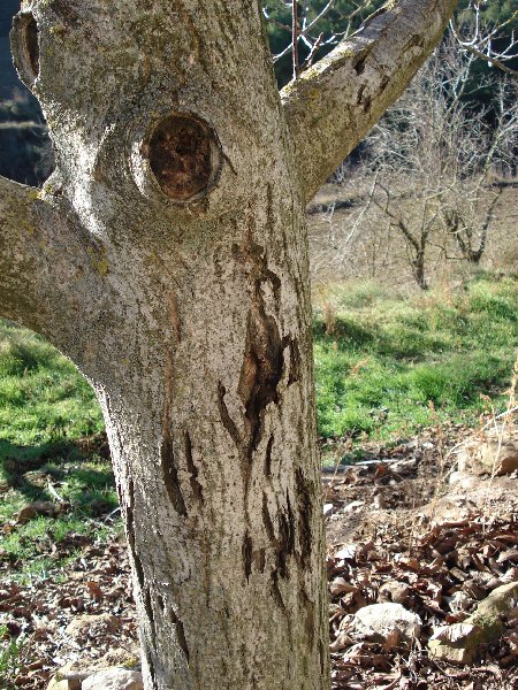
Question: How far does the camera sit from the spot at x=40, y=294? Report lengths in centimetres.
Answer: 141

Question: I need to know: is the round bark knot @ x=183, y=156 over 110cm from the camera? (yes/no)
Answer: Yes.

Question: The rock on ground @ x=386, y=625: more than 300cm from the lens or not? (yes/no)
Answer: No.

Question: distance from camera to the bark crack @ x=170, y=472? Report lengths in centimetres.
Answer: 142

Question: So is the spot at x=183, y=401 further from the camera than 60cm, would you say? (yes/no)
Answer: Yes.

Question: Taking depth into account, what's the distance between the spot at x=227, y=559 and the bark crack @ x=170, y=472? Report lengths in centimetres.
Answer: 14

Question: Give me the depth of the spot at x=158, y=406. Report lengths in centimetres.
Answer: 141

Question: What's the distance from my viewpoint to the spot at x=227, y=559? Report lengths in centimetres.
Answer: 144

